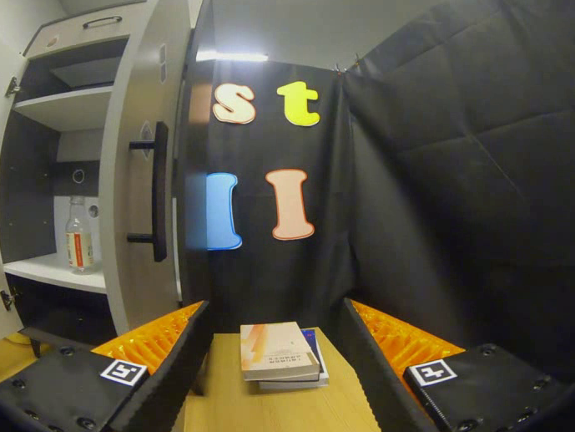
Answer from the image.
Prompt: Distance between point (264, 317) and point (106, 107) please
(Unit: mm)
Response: 974 millimetres

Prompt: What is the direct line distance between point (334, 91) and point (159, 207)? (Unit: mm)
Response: 1242 millimetres

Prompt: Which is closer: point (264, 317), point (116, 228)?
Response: Point (116, 228)

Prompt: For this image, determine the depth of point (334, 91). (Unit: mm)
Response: 1184 millimetres

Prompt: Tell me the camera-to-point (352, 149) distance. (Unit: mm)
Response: 1111 millimetres

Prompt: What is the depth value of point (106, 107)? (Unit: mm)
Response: 530 millimetres

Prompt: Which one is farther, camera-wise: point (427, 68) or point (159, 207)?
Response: Point (427, 68)

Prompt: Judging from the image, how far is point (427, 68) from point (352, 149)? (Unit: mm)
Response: 521 millimetres

